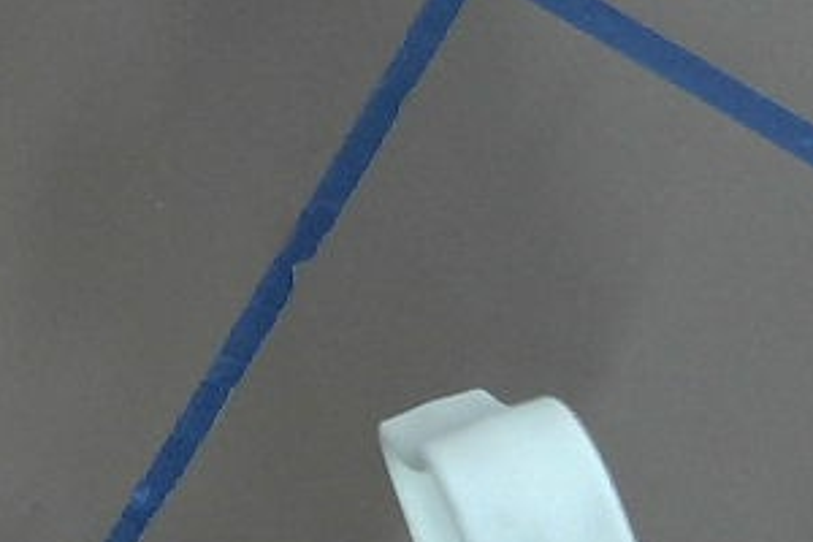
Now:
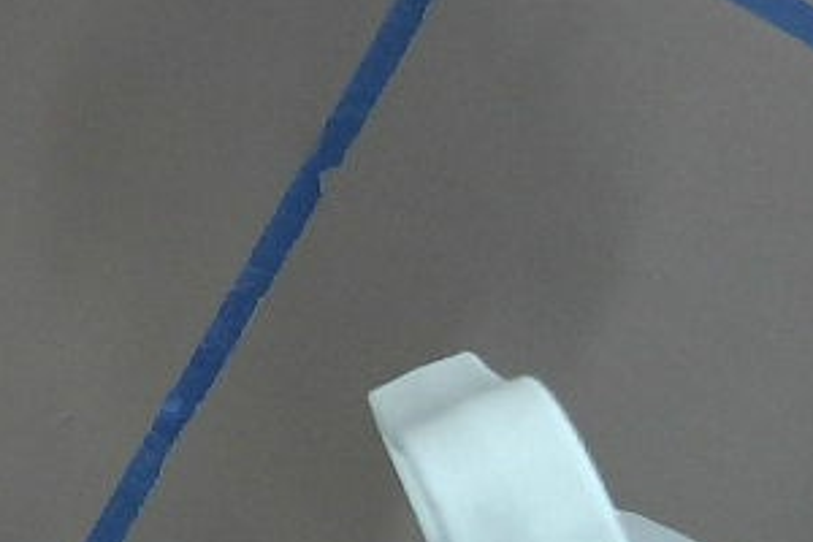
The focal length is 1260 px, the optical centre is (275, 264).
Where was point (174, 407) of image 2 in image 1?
[145, 495]
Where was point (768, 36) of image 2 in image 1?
[741, 137]
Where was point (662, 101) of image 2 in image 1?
[635, 200]
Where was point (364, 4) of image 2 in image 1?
[340, 98]
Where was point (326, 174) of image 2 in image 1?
[300, 266]
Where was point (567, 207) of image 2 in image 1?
[540, 302]
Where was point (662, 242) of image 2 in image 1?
[634, 339]
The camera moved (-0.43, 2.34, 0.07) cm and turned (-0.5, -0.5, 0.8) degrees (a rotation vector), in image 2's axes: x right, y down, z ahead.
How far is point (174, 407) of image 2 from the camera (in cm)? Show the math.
Match in image 1: (145, 495)
Lens distortion: small
Corrected for the turn = (145, 495) rotated by (0.5, 0.5, -0.8) degrees = (159, 485)
Disparity in y = 485 - 407 = 78 px
Pixels from centre = 485 - 264 = 221 px
Depth = (focal length * move down - pixels from centre * move ahead) / disparity = (1260 * 2.34 - 221 * 0.07) / 78 = (2948.4 - 15.47) / 78 = 2932.93 / 78 = 37.6 cm
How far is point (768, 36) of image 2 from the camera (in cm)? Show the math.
Match in image 1: (741, 137)
Lens distortion: small
Corrected for the turn = (741, 137) rotated by (0.5, 0.5, -0.8) degrees = (752, 119)
Disparity in y = 119 - 36 = 83 px
Pixels from centre = 119 - 264 = -145 px
Depth = (focal length * move down - pixels from centre * move ahead) / disparity = (1260 * 2.34 - (-145) * 0.07) / 83 = (2948.4 - (-10.15)) / 83 = 2958.55 / 83 = 35.6 cm
